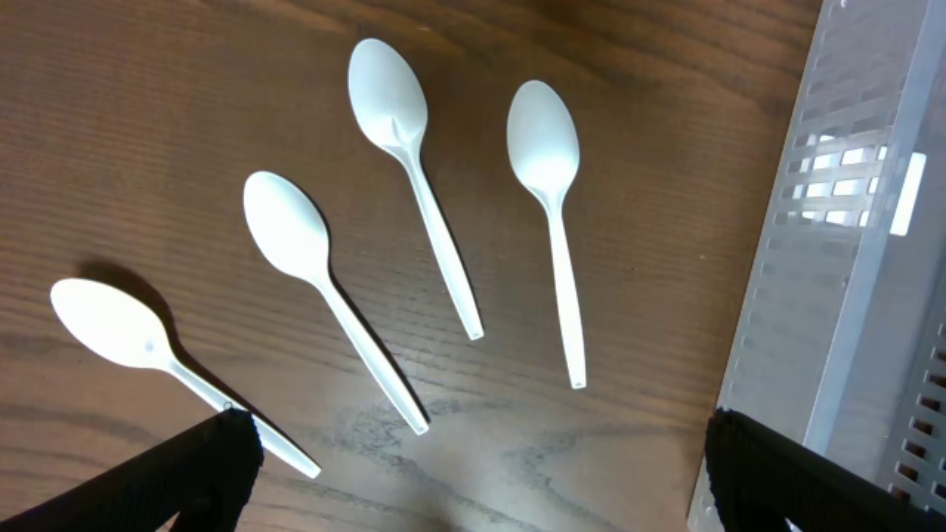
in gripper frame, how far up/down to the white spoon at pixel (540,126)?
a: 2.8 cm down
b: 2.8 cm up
b: 2.8 cm up
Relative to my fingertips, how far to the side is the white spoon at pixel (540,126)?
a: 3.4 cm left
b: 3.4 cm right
b: 3.4 cm right
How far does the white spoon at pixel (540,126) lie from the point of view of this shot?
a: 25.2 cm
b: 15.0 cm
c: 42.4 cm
a: 25.2 cm
